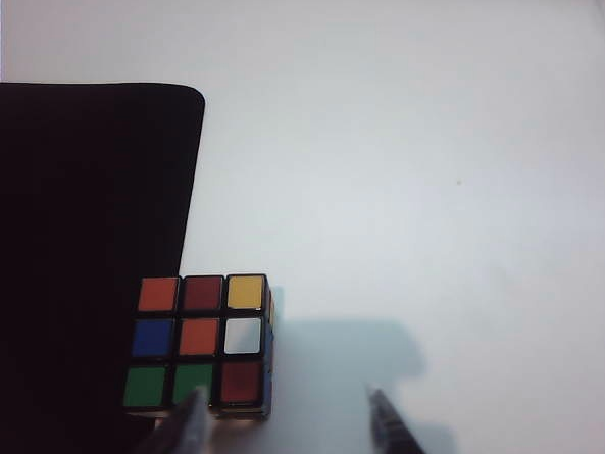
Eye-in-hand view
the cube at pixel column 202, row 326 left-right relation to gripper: left
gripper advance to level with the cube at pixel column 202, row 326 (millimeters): 84
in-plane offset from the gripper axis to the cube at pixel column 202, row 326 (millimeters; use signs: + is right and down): -50, 70
